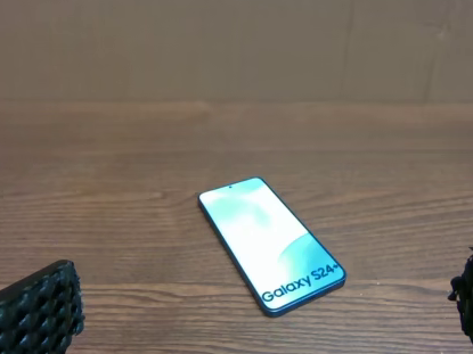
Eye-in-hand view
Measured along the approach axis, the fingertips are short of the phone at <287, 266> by 16.2 cm.
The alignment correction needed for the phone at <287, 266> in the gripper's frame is 2.4 cm to the right and 15.0 cm down.
